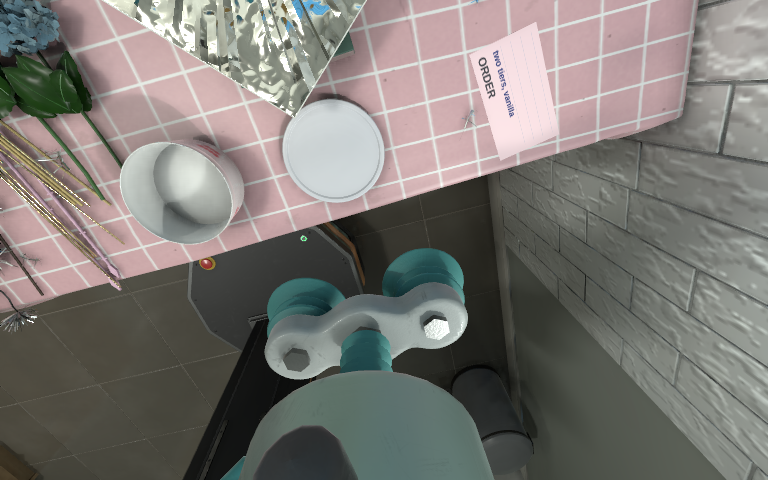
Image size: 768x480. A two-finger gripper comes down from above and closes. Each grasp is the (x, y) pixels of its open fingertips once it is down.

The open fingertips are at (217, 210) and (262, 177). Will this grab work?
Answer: Yes

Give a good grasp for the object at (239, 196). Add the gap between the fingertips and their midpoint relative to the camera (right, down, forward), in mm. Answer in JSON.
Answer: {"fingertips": [[215, 170], [241, 159]], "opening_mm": 34, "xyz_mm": [-176, -85, 367]}

